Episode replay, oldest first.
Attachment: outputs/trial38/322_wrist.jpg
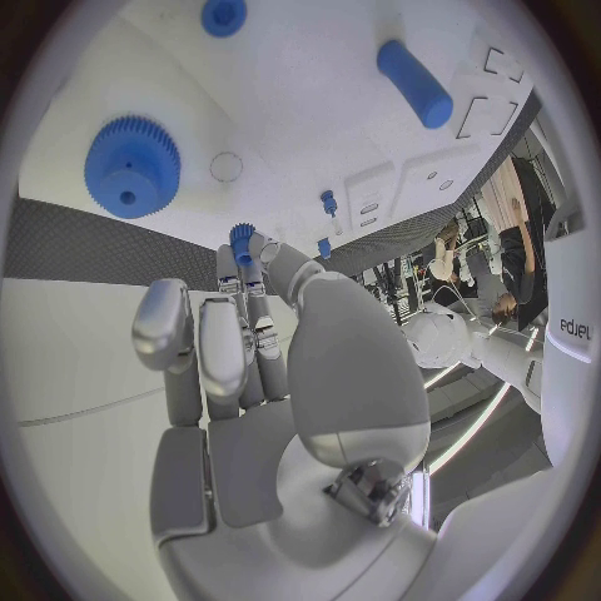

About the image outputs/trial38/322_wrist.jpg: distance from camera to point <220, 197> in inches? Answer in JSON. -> {"result_in": 4.9}
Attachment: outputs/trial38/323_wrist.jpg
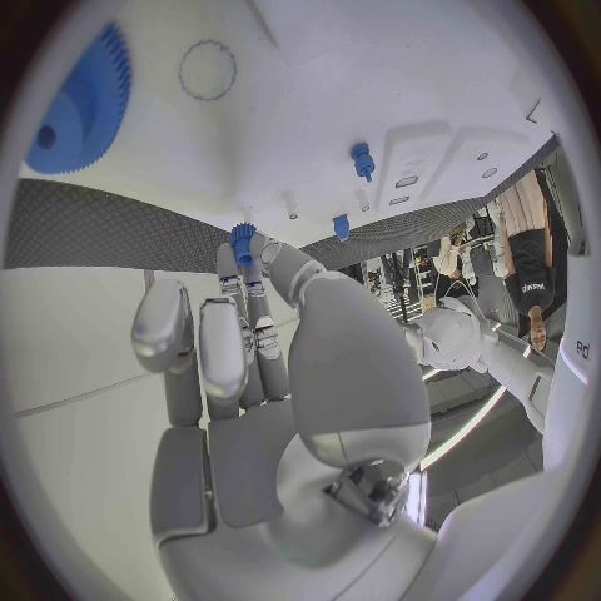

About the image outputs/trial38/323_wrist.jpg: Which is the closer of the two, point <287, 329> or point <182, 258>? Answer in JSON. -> {"result": "point <182, 258>"}
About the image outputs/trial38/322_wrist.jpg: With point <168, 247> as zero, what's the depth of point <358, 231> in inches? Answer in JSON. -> {"result_in": 3.8}
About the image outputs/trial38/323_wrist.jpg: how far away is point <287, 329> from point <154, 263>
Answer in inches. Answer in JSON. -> {"result_in": 46.6}
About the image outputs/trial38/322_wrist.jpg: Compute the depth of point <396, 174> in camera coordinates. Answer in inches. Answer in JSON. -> {"result_in": 5.5}
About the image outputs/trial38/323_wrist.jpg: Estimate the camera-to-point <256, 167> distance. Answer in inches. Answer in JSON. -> {"result_in": 4.0}
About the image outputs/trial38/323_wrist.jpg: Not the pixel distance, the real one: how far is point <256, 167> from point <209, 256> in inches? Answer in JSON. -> {"result_in": 6.8}
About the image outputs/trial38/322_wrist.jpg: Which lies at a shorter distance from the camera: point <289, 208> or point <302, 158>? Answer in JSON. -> {"result": "point <302, 158>"}
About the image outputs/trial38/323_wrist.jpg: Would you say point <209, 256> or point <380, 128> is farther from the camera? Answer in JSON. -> {"result": "point <209, 256>"}
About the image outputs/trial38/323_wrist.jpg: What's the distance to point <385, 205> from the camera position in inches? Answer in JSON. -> {"result_in": 7.2}
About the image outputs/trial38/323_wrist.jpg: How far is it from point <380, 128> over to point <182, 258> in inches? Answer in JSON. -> {"result_in": 10.3}
